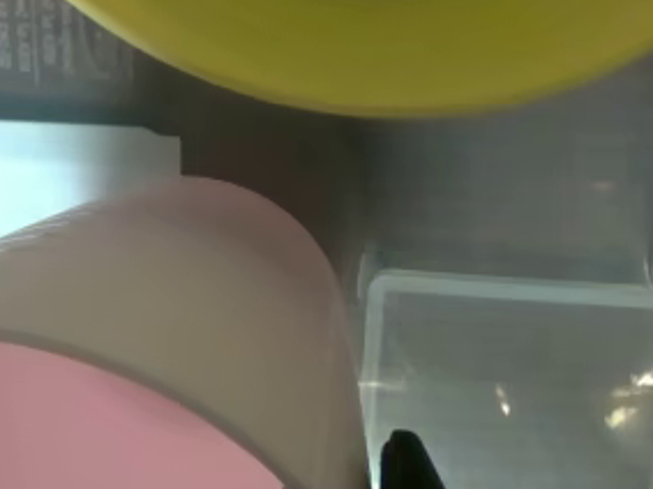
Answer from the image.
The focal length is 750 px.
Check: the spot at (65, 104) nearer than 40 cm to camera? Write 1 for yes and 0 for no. 1
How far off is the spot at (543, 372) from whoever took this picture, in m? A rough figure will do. approximately 0.17 m
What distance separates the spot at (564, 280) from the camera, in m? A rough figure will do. approximately 0.17 m
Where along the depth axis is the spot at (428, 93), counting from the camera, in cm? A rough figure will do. approximately 9 cm
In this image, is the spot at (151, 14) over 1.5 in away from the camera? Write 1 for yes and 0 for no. 1
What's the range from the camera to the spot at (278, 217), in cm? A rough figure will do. approximately 16 cm
